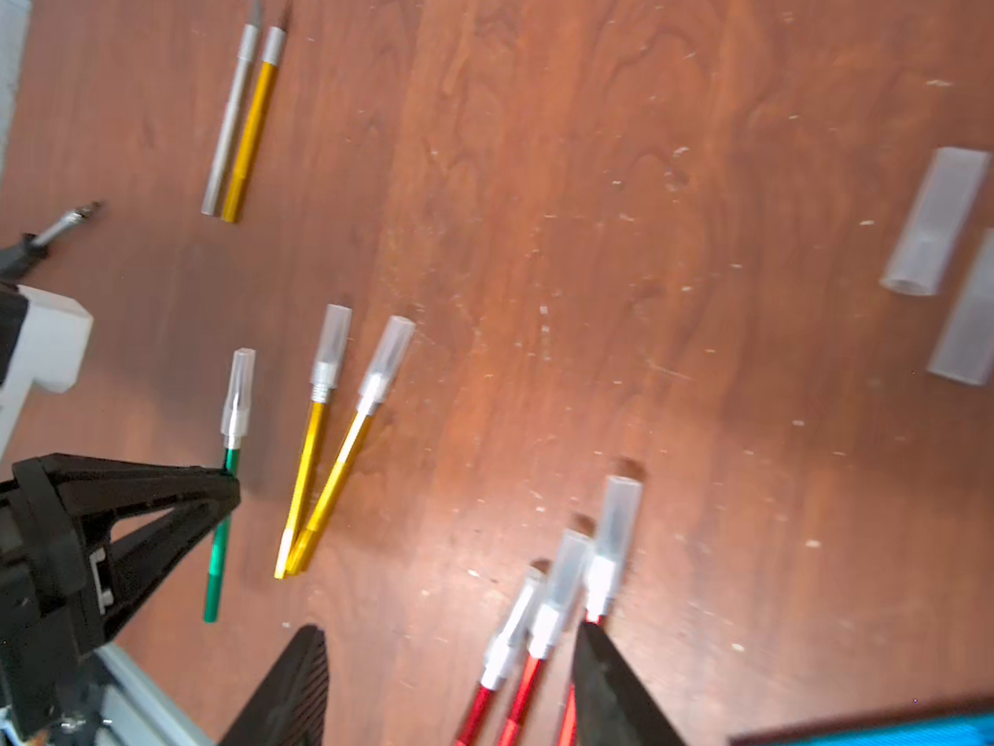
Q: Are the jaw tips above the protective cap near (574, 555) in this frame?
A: no
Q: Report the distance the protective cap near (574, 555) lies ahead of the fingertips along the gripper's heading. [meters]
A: 0.087 m
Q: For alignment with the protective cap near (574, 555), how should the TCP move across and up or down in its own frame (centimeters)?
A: 4.5 cm right, then 6.6 cm down
